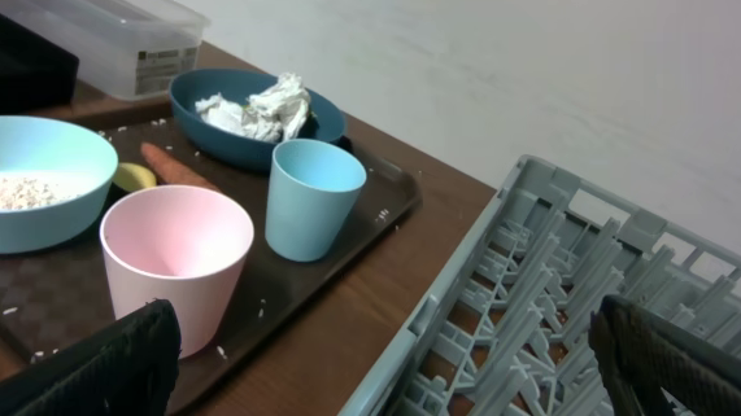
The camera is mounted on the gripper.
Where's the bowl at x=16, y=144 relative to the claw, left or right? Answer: Pretty sure it's left.
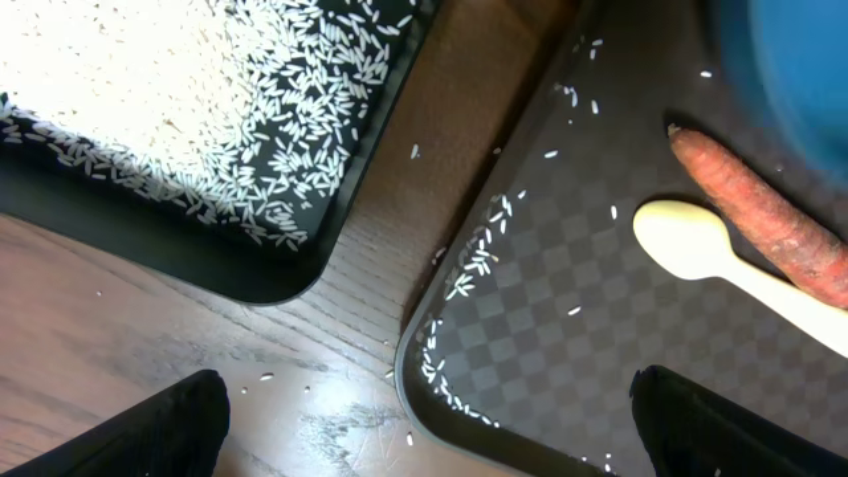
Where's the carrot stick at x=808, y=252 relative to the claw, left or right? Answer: Pretty sure it's right.
